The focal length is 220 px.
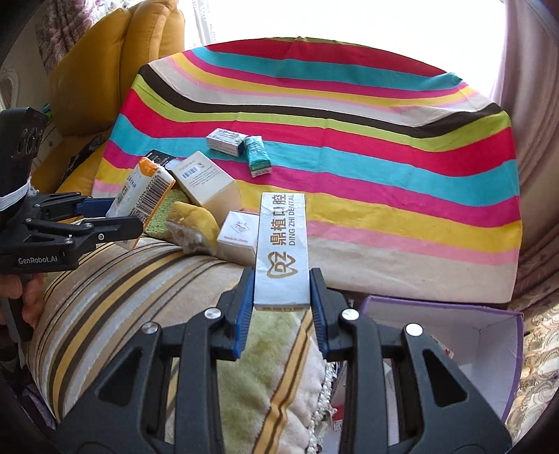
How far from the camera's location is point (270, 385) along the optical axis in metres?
0.107

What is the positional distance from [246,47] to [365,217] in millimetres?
625

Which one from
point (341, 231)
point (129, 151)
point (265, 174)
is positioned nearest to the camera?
point (341, 231)

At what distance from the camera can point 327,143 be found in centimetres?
35.7

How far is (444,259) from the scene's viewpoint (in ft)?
0.719

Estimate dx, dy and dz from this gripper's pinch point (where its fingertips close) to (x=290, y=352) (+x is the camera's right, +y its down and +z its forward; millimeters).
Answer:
(4, 62, 5)

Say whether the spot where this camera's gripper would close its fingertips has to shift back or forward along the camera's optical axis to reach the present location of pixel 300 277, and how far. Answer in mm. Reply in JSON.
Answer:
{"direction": "back", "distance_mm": 19}

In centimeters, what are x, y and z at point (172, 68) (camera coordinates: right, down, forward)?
(-30.6, -41.4, 43.2)

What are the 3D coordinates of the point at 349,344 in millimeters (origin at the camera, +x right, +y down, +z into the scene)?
(24, 46, 65)

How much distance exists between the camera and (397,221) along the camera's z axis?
0.257 meters

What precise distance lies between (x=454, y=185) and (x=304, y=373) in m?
0.373

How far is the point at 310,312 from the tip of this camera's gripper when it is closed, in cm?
7.5

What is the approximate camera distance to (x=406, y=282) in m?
0.210

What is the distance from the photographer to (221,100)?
1.608 feet

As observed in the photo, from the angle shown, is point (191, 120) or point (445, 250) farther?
point (191, 120)

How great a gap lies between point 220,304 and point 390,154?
0.366 m

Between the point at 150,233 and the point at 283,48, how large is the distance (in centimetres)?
60.2

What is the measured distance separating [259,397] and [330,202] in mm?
238

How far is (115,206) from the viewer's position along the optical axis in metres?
0.147

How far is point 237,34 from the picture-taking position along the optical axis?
21.77 inches

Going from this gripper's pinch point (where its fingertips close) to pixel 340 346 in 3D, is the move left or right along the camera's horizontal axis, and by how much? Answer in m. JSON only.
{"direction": "right", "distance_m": 0.020}

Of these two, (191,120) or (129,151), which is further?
(191,120)

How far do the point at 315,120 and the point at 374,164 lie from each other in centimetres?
16.3

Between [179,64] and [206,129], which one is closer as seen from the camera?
[206,129]

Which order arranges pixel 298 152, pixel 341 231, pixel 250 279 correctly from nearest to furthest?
1. pixel 250 279
2. pixel 341 231
3. pixel 298 152

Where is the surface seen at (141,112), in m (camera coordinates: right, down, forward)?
(-0.343, -0.254, 0.393)

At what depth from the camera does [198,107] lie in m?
0.476
